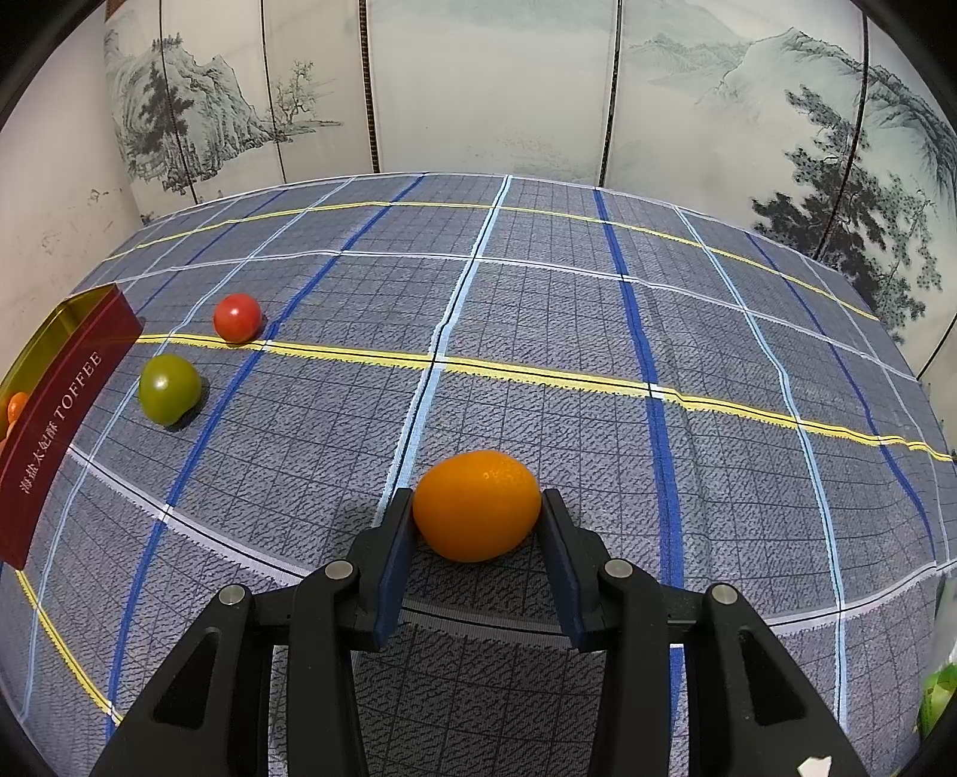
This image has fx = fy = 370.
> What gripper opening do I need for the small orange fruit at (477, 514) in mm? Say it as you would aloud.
Thirty-eight millimetres.
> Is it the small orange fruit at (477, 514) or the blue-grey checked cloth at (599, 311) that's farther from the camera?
The blue-grey checked cloth.
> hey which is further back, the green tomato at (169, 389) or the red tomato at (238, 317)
The red tomato.
